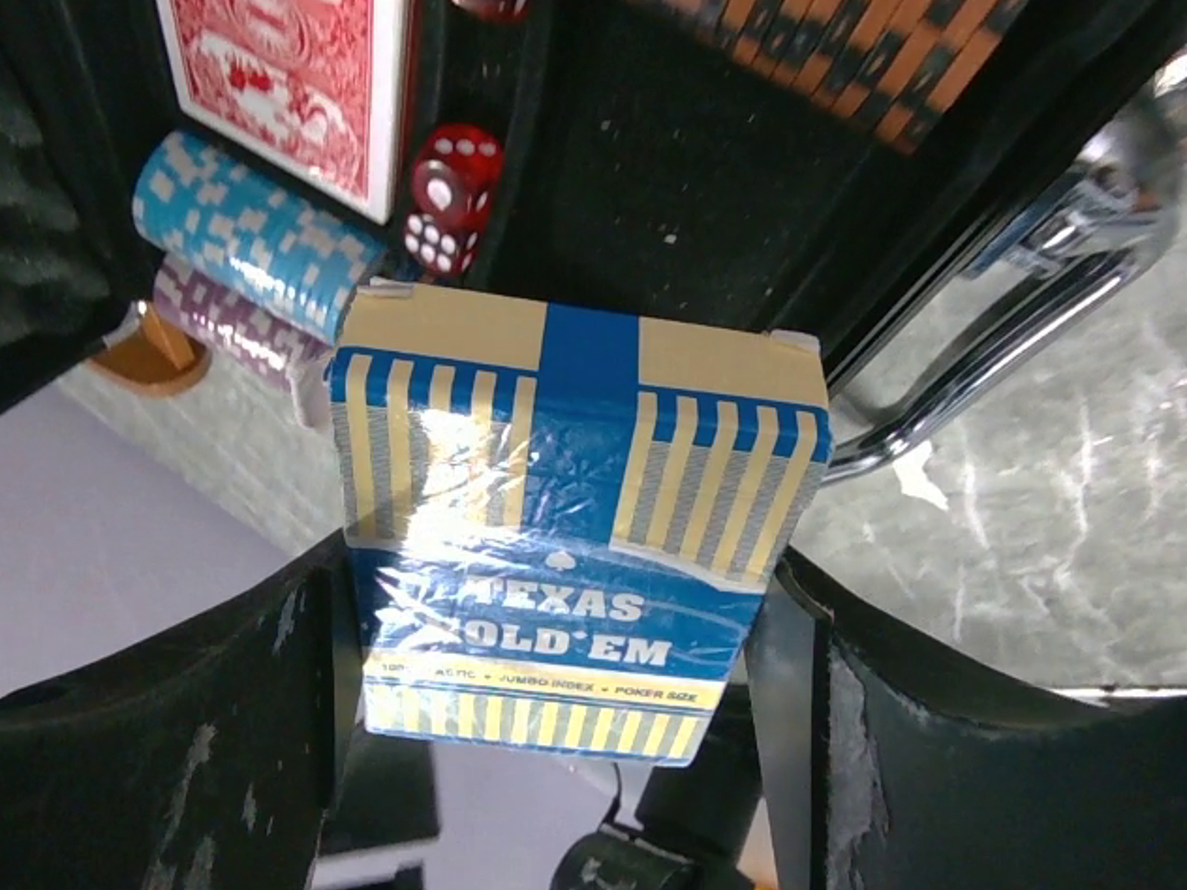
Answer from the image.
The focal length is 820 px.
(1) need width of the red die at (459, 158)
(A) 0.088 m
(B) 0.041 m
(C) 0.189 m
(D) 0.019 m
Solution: D
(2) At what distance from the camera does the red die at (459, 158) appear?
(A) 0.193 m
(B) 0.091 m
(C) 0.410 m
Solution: A
